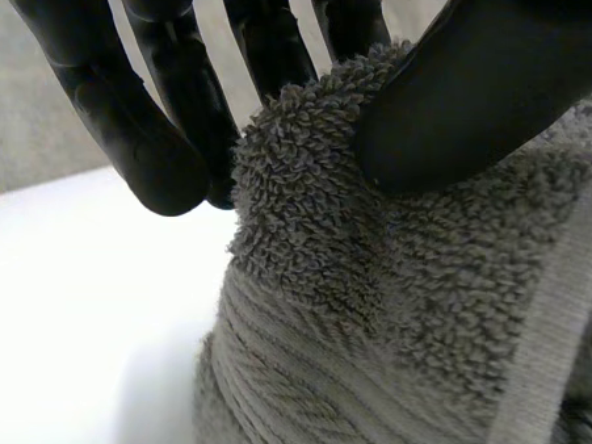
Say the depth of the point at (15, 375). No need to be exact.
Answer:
28 cm
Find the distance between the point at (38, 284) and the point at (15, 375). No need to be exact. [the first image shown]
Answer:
10 cm
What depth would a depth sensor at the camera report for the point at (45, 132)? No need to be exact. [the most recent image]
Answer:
58 cm
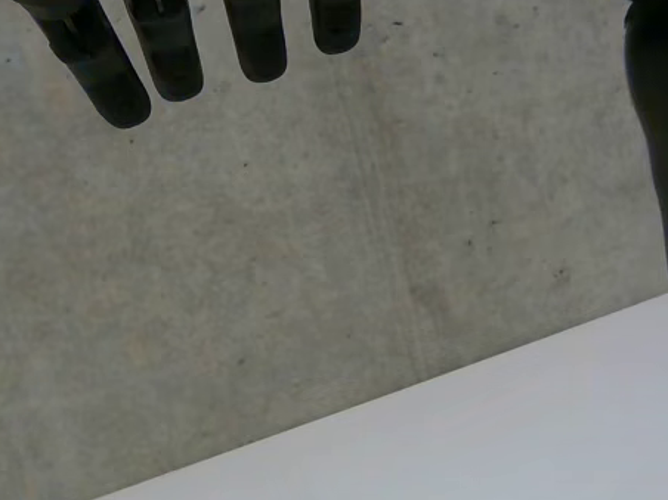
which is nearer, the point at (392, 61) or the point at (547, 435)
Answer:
The point at (547, 435)
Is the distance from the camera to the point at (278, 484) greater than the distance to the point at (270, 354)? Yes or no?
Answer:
No
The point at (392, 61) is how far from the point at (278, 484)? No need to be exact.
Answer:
48 cm
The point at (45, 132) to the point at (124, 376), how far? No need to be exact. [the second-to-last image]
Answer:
41 cm
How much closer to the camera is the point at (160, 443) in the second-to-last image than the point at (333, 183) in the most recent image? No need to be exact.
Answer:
45 cm
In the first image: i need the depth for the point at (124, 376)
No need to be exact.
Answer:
26 cm
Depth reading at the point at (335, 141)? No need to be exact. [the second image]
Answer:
67 cm
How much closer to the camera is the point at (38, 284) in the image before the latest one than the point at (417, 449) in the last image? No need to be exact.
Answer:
21 cm
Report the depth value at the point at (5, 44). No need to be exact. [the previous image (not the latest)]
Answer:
54 cm
